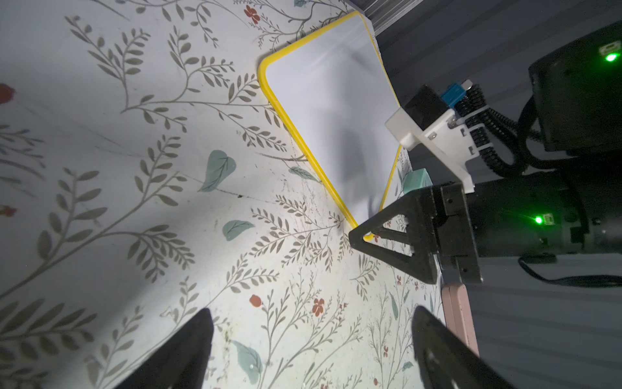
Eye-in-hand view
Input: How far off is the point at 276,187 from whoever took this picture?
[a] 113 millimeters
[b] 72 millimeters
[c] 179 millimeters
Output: [c]
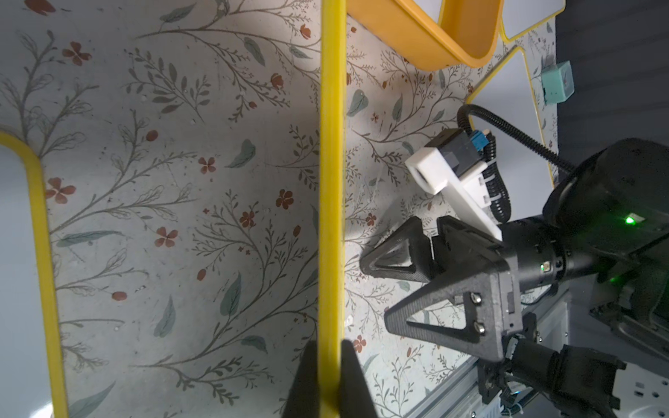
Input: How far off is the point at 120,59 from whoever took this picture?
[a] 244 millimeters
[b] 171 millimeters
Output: [b]
